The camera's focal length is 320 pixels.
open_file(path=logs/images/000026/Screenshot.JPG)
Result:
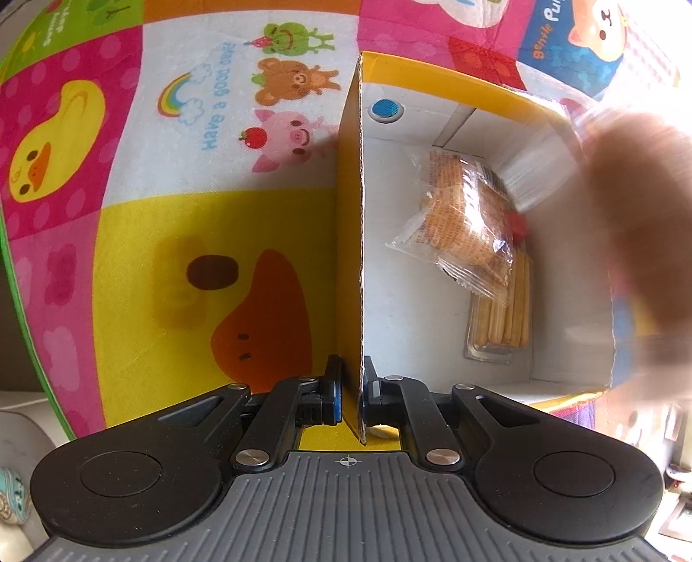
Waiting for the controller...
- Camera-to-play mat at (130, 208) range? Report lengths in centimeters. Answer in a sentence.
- The play mat at (130, 208) sits about 18.1 cm away.
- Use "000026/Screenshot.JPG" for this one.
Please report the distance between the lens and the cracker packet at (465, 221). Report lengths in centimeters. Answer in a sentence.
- The depth is 18.1 cm.
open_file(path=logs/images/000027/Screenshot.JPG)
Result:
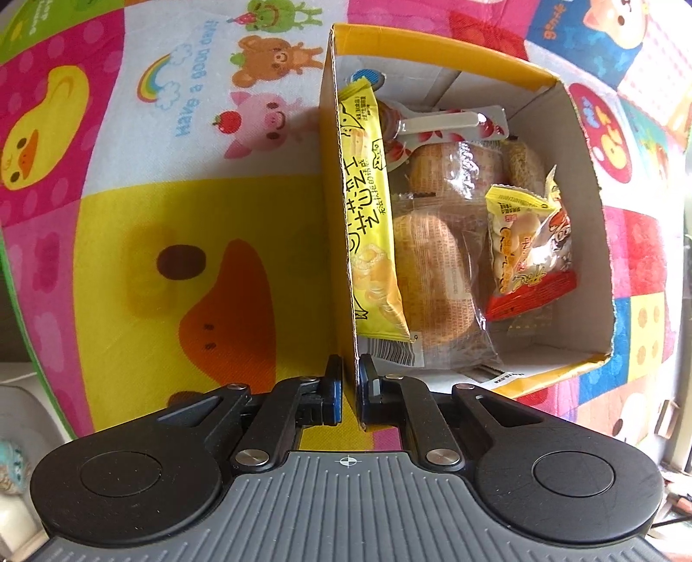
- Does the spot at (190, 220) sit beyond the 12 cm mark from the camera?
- Yes.
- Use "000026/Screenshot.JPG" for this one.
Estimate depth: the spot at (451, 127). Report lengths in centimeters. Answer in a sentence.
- It's 18.5 cm away.
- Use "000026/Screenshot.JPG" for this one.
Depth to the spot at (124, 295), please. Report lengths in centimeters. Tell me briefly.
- Roughly 17.1 cm from the viewpoint.
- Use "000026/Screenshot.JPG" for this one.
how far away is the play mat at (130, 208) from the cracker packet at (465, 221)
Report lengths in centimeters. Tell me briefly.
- Roughly 21.6 cm.
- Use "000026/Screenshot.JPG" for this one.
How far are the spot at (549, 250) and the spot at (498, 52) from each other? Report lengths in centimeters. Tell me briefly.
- Roughly 26.4 cm in a straight line.
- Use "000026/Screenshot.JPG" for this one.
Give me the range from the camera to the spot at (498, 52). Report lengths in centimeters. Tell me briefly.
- 27.3 cm.
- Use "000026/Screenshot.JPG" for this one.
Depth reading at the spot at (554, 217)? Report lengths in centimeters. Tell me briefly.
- Looks like 17.6 cm.
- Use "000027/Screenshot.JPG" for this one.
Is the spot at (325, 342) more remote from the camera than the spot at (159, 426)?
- Yes.
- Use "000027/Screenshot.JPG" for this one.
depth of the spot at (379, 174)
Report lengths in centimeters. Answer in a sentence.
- It's roughly 15.3 cm from the lens.
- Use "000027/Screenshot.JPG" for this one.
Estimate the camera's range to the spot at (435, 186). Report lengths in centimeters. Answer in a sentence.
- The spot at (435, 186) sits about 17.1 cm away.
